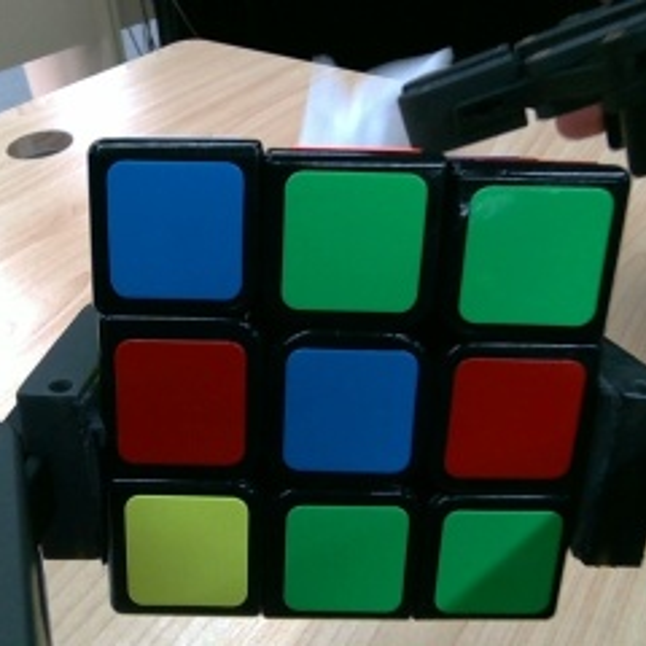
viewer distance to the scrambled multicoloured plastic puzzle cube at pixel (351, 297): 7.1 cm.
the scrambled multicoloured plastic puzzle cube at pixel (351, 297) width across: 6.2 cm.
